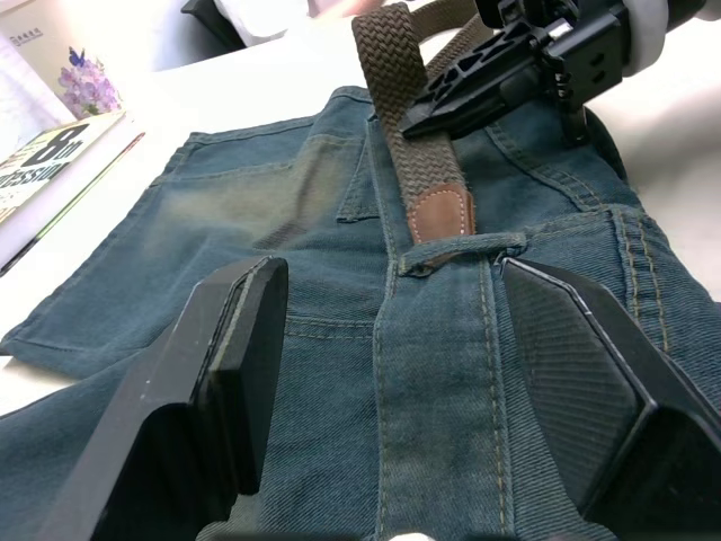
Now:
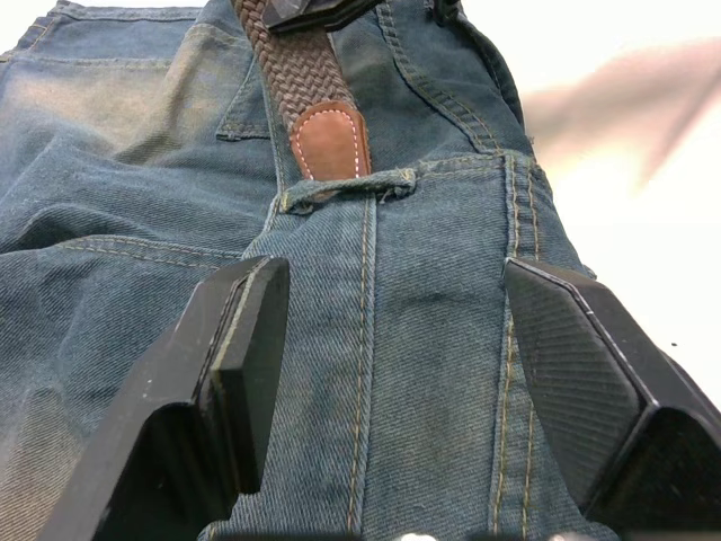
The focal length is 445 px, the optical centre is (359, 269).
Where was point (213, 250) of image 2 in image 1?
[346, 321]
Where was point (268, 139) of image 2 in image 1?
[379, 217]
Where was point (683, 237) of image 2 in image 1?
out of view
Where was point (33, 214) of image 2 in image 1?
hidden
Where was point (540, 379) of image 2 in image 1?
on the gripper
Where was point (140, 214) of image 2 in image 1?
hidden
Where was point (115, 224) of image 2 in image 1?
hidden
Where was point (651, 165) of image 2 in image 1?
out of view
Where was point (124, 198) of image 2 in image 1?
hidden
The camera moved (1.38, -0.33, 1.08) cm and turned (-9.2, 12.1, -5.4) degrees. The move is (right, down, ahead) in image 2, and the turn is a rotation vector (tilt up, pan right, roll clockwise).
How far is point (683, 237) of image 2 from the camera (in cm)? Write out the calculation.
Same point in image 1: out of view, so can't triangulate
Estimated depth ≈ 18.1 cm
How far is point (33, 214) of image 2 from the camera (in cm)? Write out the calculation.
Same point in image 1: hidden, so can't triangulate
Estimated depth ≈ 20.7 cm
